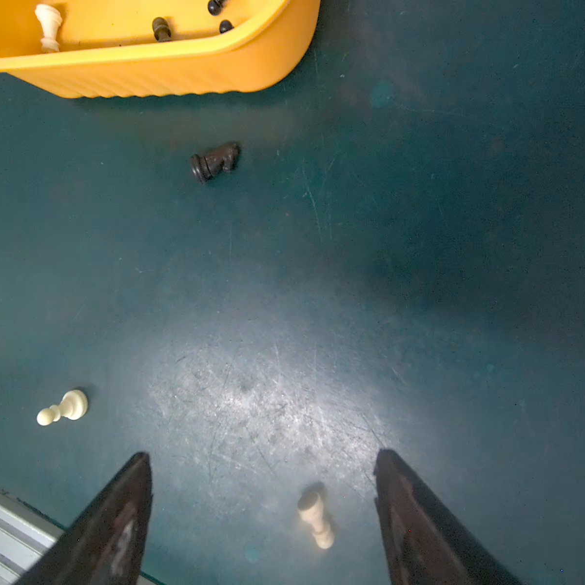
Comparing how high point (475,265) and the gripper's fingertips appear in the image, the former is higher.
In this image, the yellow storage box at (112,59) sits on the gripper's left.
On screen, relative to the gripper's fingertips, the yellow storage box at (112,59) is higher.
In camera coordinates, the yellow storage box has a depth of 173 millimeters.
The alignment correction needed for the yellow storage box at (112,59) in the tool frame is 75 millimeters to the left and 111 millimeters up.
